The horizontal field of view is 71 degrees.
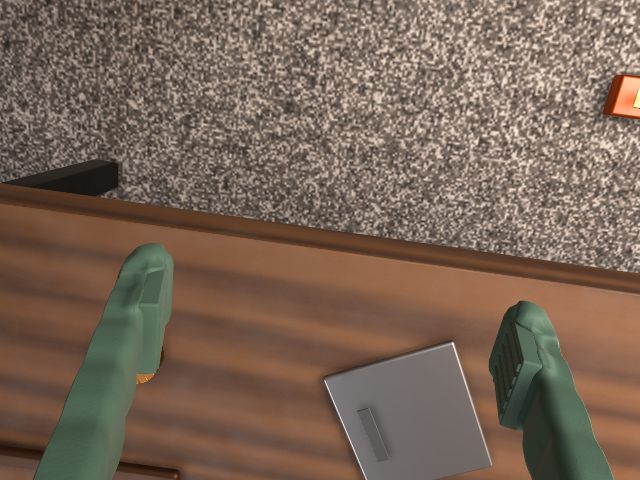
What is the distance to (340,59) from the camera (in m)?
1.046

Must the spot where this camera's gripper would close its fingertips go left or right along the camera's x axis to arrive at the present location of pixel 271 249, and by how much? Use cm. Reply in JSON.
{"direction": "left", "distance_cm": 4.6}

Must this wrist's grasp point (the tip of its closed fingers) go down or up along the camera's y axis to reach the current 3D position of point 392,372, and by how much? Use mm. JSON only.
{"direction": "down", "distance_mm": 89}

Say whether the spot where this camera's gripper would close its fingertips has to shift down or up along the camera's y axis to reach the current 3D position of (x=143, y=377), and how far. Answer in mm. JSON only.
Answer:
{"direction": "down", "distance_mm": 96}

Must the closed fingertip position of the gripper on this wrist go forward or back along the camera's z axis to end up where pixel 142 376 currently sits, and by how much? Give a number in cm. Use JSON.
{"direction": "forward", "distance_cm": 22.4}

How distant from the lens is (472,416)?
1.314ft

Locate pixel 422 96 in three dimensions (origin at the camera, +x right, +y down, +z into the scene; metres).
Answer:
(0.243, -0.340, 1.060)

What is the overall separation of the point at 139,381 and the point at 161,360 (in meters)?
0.027

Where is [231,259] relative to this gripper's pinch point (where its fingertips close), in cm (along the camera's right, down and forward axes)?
(-8.0, -1.0, 19.9)

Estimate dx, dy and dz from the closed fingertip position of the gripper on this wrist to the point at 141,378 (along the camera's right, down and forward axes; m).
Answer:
(-0.165, 0.097, 0.224)

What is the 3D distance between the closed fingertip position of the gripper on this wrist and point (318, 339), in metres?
0.226

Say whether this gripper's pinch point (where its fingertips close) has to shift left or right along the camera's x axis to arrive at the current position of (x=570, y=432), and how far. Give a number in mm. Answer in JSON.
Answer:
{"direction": "right", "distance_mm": 56}

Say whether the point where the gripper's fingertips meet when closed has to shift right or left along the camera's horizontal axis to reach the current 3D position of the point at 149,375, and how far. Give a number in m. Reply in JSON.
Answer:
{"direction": "left", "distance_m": 0.158}

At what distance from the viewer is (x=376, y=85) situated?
105.9 cm

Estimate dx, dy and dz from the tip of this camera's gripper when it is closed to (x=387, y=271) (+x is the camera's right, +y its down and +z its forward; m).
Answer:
(0.050, -0.001, 0.194)

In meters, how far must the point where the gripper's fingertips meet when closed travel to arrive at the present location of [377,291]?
0.206

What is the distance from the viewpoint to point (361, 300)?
379mm

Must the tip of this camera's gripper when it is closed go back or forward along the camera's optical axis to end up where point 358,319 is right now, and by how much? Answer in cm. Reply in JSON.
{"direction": "forward", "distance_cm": 21.0}
